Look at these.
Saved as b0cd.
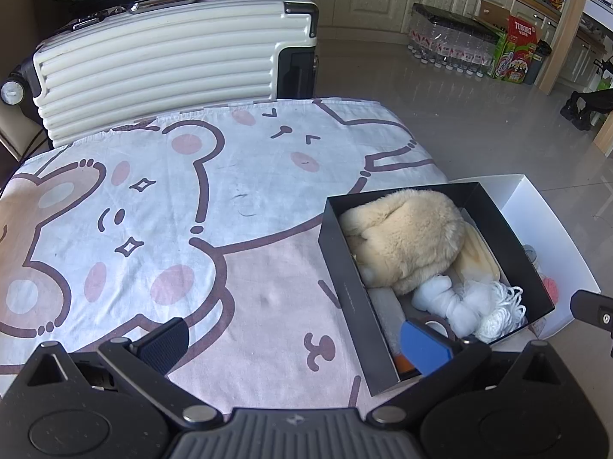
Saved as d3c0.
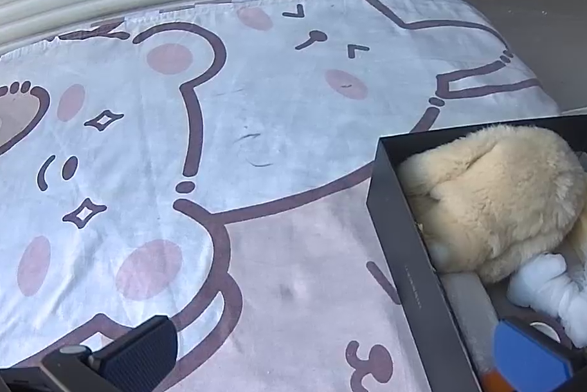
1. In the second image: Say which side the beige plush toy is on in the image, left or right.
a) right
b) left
a
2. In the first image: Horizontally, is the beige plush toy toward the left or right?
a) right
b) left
a
